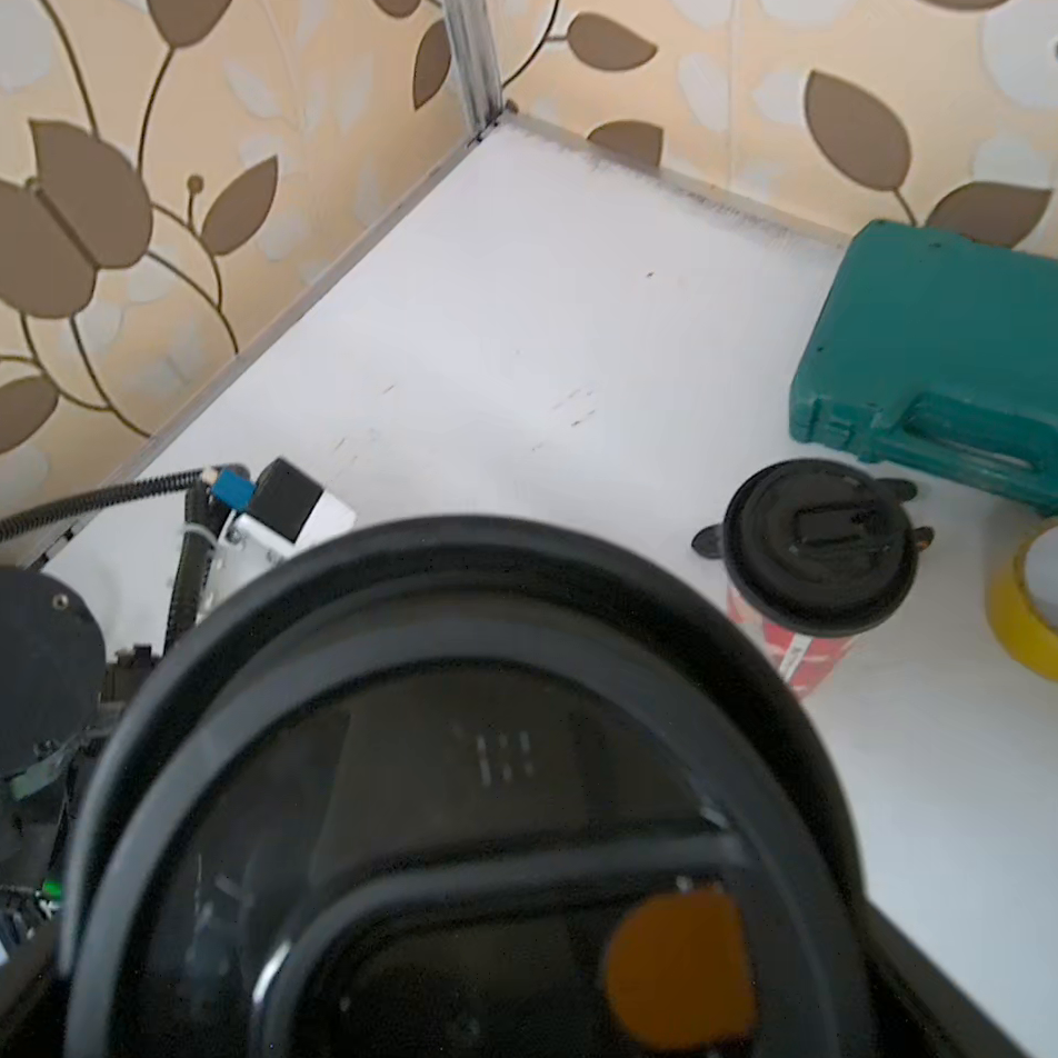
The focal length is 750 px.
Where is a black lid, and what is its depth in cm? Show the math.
Position in the image: (816, 528)
Opposite edges: (780, 624), (857, 470)
Size in pixels = sqrt((857 - 780)^2 + (624 - 470)^2) = 172 px
Real size: about 7.9 cm
Depth = focal length * real size / size in pixels = 750 * 7.9 / 172 = 34.4 cm
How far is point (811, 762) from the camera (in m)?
0.078
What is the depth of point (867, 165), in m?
0.640
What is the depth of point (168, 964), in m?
0.072
